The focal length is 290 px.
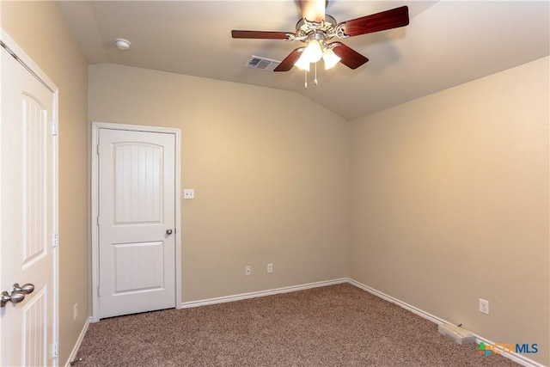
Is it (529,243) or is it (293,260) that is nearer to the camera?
(529,243)

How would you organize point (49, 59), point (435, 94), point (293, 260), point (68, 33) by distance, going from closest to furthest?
point (49, 59), point (68, 33), point (435, 94), point (293, 260)

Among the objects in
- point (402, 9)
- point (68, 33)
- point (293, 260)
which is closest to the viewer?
point (402, 9)

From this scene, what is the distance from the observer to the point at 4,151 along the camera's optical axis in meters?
1.32

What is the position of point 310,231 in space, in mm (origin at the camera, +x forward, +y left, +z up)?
(4090, -498, -672)

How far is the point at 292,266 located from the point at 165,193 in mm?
1899

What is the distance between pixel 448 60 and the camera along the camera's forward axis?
2562 mm

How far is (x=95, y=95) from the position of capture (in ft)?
9.96

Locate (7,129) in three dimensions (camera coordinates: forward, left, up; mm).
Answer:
(1345, 1228, 248)

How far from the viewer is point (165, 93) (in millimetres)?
3314

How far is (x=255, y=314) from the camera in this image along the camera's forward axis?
127 inches

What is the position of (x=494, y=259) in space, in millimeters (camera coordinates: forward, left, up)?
(2547, -1908, -665)

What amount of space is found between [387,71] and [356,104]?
0.82 metres

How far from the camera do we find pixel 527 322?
91.3 inches

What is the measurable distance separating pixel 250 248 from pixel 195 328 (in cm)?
113

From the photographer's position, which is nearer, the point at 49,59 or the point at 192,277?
the point at 49,59

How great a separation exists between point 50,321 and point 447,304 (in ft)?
11.0

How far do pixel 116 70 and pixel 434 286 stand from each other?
4057 mm

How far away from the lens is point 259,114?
149 inches

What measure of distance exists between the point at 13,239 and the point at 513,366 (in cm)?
343

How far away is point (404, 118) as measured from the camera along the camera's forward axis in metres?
3.44

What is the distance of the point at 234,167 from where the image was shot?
3.64m

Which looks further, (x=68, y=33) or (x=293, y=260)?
(x=293, y=260)
